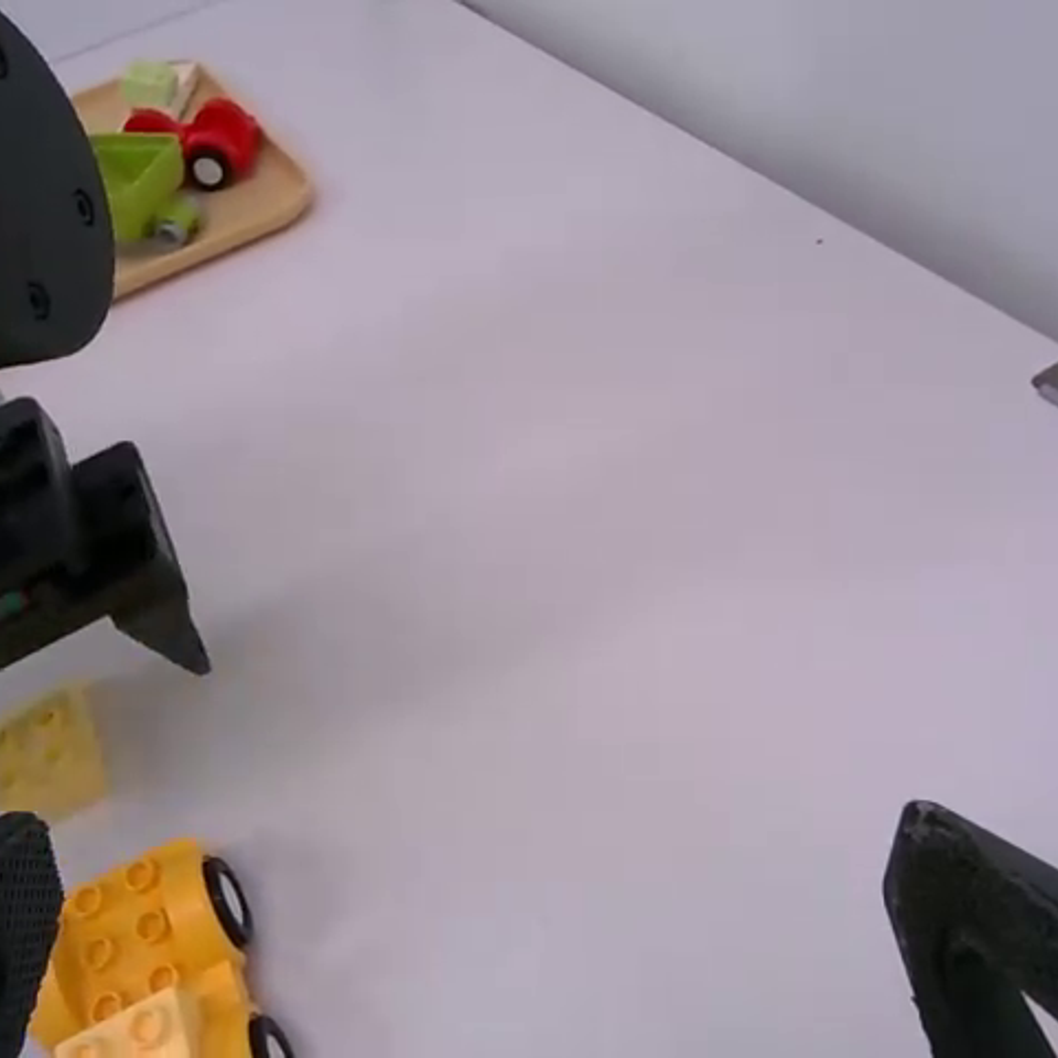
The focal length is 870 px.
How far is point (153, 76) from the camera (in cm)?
59.7
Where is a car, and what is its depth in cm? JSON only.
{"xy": [223, 137], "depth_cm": 52.3}
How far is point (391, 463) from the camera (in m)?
0.373
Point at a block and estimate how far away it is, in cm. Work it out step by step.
Pixel: (42, 750)
Edges: (31, 705), (56, 821)
Span in pixels = sqrt((56 - 31)**2 + (821 - 705)**2) = 119 px
Real span ~ 4.1 cm
Depth = focal length * real span / span in pixels = 870 * 4.1 / 119 = 30.0 cm
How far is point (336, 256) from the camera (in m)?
0.476
